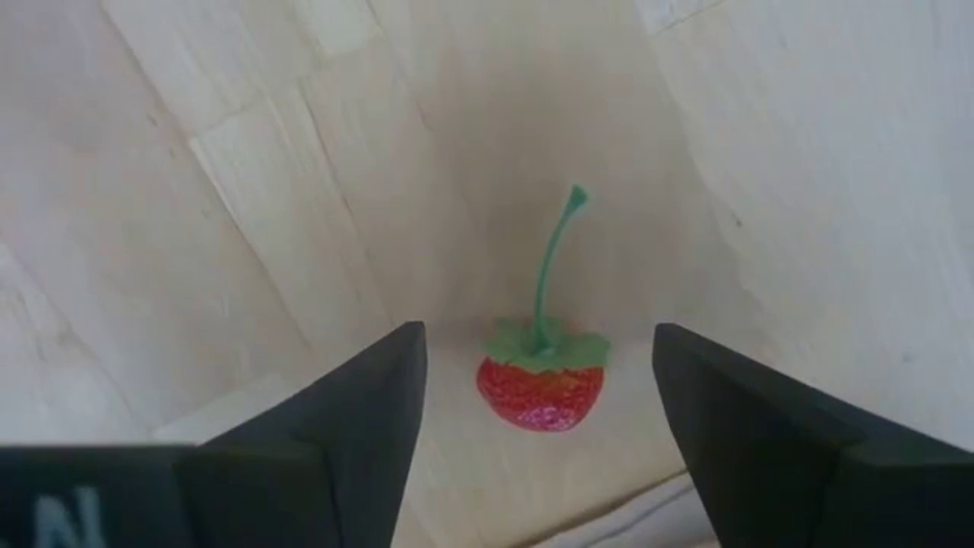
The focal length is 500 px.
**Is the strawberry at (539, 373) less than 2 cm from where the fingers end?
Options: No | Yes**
Yes

